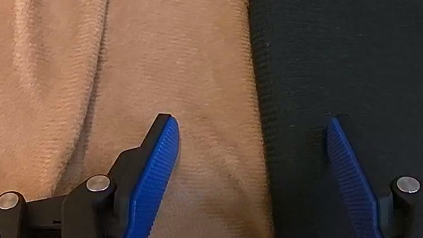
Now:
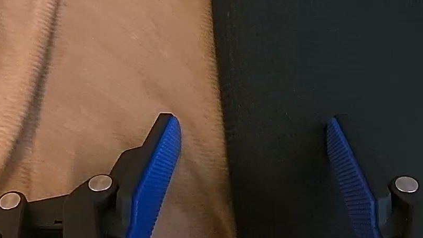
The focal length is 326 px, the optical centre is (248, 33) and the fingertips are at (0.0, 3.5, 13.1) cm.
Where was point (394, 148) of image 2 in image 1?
[403, 151]
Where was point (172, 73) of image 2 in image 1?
[214, 96]
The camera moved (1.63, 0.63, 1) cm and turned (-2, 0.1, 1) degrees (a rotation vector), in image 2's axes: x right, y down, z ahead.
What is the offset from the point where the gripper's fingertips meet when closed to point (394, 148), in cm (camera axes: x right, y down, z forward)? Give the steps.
Same point in image 1: (403, 151)
Lens distortion: too large to triangulate
Depth by eye ≈ 14.8 cm
Right of the camera ≈ 7.5 cm
Down from the camera ≈ 5.9 cm
Offset = (right, down, depth) - fingertips = (7.5, 5.9, 14.8) - (0.0, 3.5, 13.1) = (7.5, 2.4, 1.7) cm
Between the fingers? no
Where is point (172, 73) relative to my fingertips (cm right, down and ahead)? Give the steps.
Same point in image 1: (214, 96)
Lens distortion: small
With the camera's turn undone = (214, 96) rotated by (2, -0.1, -1) degrees = (215, 85)
Shift in x = 215 - 172 = 43 px
Pixels from centre = 215 - 248 = -33 px
Depth = (focal length * move right - pixels from centre * move ahead) / shift = (326 * 1.63 - (-33) * 1) / 43 = (531.38 - (-33)) / 43 = 564.38 / 43 = 13.1 cm
Right of the camera = (x - centre x) * depth / focal length = (172 - 248) * 13.1 / 326 = -3.1 cm
Down from the camera = (y - centre y) * depth / focal length = (73 - 33) * 13.1 / 326 = 1.6 cm
Offset = (right, down, depth) - fingertips = (-3.1, 1.6, 13.1) - (0.0, 3.5, 13.1) = (-3.1, -1.9, 0.0) cm
Between the fingers? maybe
